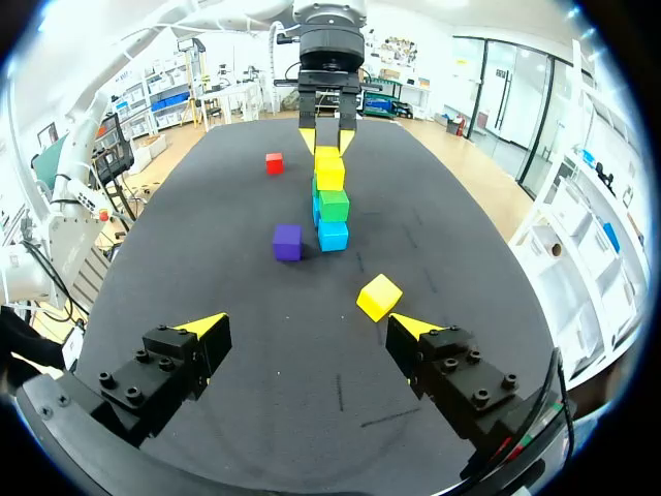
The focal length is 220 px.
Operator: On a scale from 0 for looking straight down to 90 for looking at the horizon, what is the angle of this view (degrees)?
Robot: 41
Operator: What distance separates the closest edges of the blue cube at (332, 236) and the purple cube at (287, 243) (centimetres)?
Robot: 2.0
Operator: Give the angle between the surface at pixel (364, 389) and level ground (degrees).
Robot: 0
